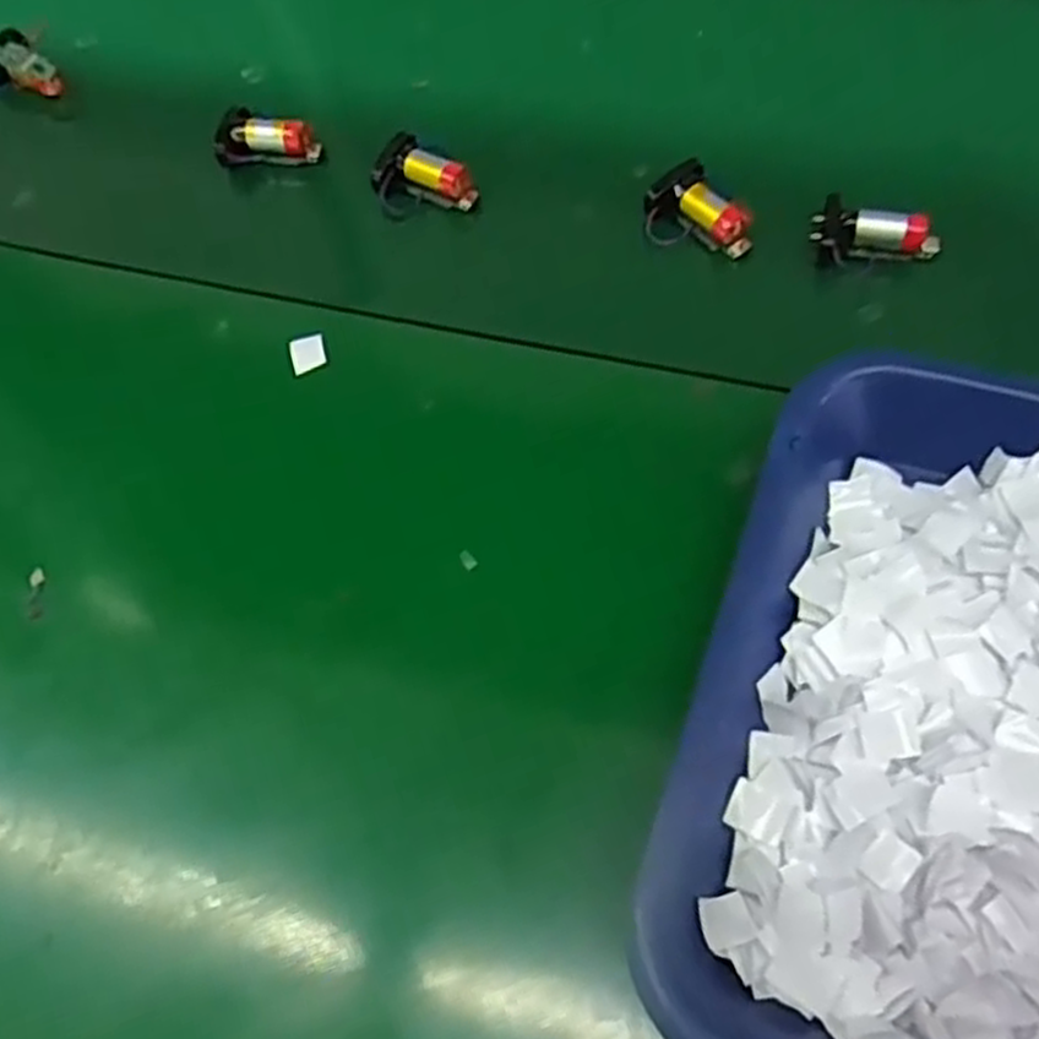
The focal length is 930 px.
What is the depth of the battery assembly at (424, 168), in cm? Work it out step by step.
Opposite edges: (370, 180), (473, 180)
Actual span ≈ 5.1 cm
Apparent span = 473 − 370 = 103 px
Distance = focal length × actual span / apparent span = 930 × 5.1 / 103 = 46.0 cm
